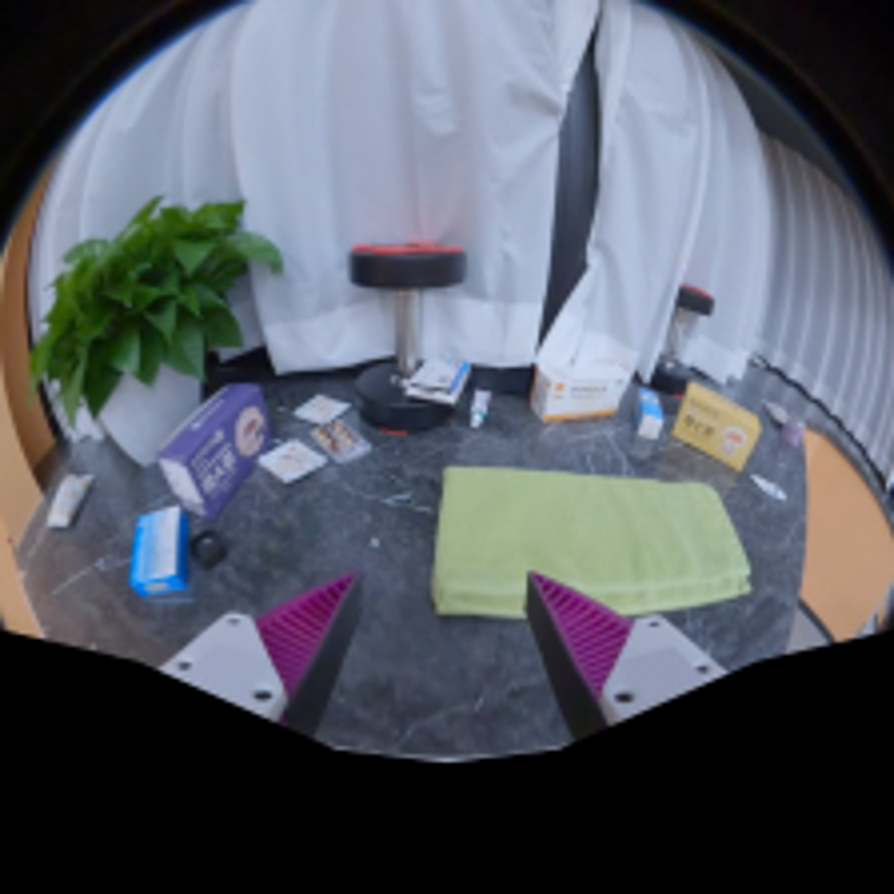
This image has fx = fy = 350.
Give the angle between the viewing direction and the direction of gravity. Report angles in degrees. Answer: Approx. 54°.
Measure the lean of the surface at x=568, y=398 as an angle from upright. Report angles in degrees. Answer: Approx. 1°.
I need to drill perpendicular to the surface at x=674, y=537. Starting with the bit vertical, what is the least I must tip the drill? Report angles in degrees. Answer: Approx. 1°.
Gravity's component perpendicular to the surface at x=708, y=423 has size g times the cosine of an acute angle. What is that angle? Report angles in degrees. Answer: Approx. 87°.
